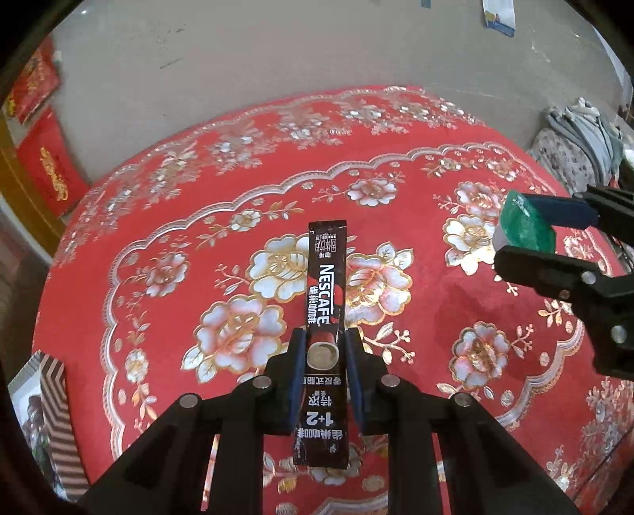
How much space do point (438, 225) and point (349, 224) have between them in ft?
0.253

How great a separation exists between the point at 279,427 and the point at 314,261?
0.332ft

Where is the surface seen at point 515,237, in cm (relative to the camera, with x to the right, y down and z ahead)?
(8.9, -1.6, 8.6)

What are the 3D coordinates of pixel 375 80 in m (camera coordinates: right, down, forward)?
(0.120, -0.440, 0.419)

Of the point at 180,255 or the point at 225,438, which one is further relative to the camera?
the point at 180,255

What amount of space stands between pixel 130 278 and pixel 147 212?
99 mm

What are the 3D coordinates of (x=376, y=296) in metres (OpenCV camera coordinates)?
(0.035, 0.016, 0.158)

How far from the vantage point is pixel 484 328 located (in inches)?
5.41

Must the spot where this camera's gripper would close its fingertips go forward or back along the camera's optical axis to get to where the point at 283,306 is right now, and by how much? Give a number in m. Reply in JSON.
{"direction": "forward", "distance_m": 0.027}

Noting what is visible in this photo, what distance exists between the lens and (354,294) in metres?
0.159

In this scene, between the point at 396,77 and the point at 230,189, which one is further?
the point at 396,77

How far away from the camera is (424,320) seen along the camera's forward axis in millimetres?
145

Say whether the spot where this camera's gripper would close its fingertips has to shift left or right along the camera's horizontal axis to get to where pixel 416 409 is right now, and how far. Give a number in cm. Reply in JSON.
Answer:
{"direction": "right", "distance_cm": 2.9}

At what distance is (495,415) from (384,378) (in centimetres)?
10.7

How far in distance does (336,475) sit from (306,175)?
0.251m

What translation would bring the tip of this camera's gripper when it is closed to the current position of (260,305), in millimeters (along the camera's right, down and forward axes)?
(-42, -13, 28)

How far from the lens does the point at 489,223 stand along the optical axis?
0.614ft

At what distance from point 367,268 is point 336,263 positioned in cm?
3.5

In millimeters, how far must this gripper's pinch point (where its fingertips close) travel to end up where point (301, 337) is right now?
23

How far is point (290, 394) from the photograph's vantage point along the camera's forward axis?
0.241 feet

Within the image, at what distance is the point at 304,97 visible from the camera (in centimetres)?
38.8

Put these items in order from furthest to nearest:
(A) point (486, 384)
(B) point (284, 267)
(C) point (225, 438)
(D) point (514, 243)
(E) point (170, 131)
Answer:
(E) point (170, 131) → (B) point (284, 267) → (A) point (486, 384) → (D) point (514, 243) → (C) point (225, 438)

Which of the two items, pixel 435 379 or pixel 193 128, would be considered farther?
pixel 193 128

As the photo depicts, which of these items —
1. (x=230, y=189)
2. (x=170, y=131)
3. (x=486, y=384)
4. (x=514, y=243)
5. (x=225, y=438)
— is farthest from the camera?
(x=170, y=131)

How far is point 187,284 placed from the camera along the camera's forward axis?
17.1 centimetres

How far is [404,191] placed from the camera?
0.213 metres

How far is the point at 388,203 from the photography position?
0.205 meters
